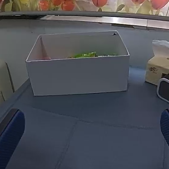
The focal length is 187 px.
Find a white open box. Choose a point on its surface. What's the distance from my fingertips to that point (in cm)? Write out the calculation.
Where the fingertips would meet: pixel (92, 110), depth ~ 12.9 cm
White open box: pixel (79, 74), depth ~ 51.4 cm
Forward = object depth - fingertip depth = 51.4 - 12.9 = 38.5 cm
Right of the fingertips ~ -3.3 cm
Down from the fingertips ~ 0.6 cm
Distance = sqrt(forward**2 + right**2 + down**2) = sqrt(38.5**2 + (-3.3)**2 + 0.6**2) = 38.6 cm
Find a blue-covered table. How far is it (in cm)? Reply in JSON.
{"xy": [100, 153], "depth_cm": 36.1}
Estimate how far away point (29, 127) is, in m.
0.430
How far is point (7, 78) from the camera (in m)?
1.046
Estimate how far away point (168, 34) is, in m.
0.673
